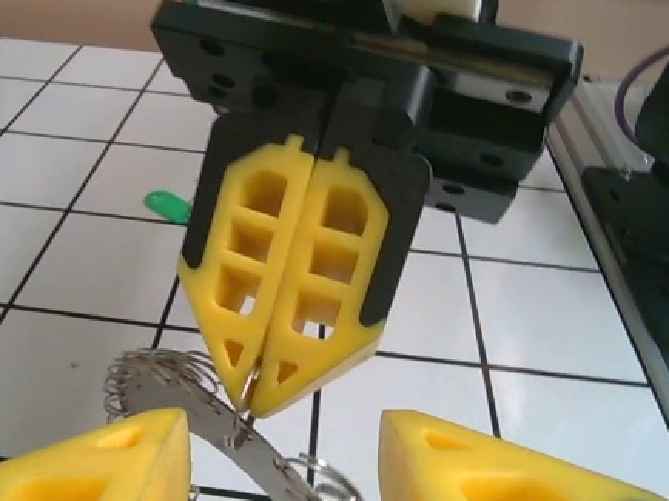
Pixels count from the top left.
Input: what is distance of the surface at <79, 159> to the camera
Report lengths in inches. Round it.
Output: About 20 inches from the camera.
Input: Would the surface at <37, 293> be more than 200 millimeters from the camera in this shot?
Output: yes
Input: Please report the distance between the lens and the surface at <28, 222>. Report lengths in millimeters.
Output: I'd estimate 431 millimeters.
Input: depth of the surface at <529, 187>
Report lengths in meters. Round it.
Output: That's 0.54 meters.
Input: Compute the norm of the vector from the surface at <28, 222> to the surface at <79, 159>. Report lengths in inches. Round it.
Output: Estimated: 3 inches.
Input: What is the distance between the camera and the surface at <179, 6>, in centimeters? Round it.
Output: Looks like 14 centimeters.
